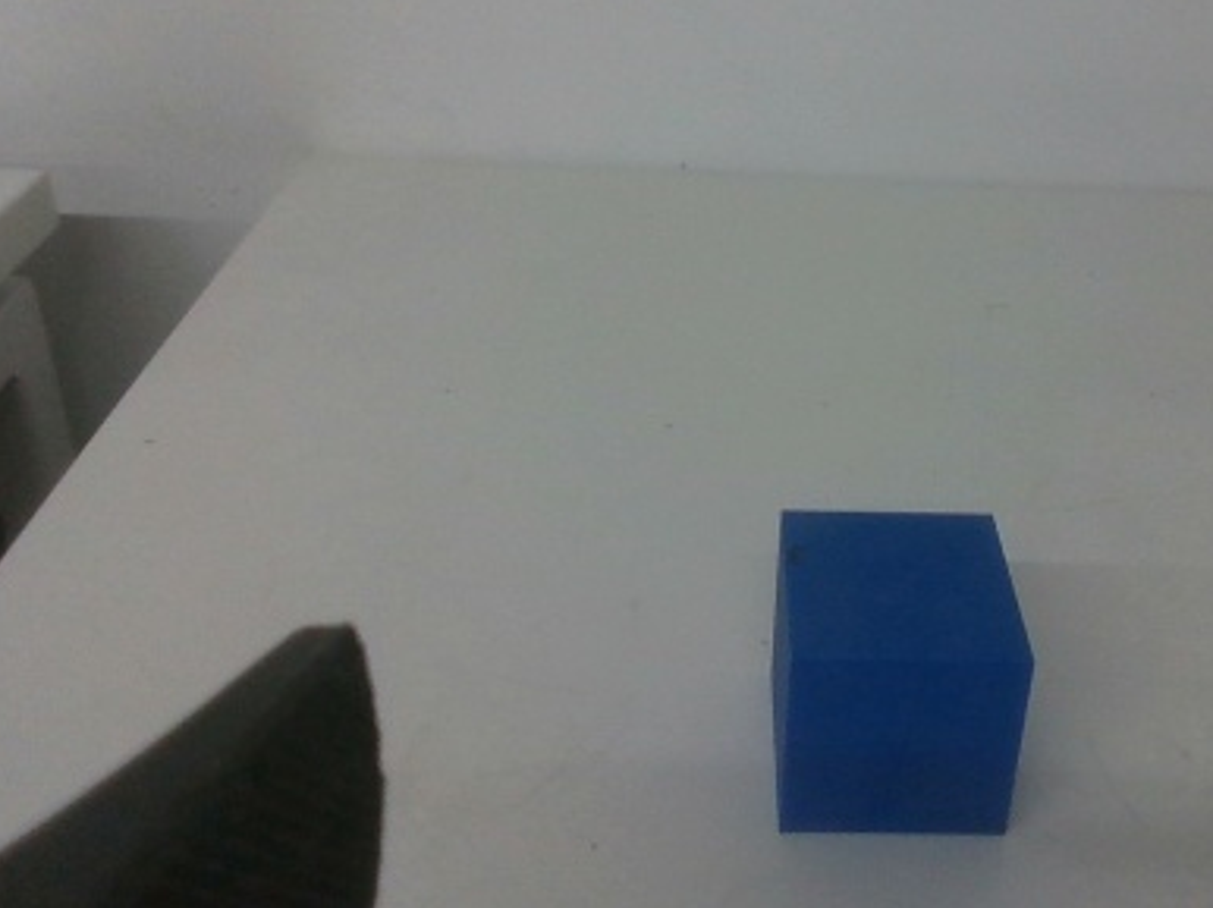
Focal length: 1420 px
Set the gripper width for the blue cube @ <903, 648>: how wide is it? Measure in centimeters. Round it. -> 5 cm
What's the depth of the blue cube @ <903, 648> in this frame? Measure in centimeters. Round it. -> 29 cm
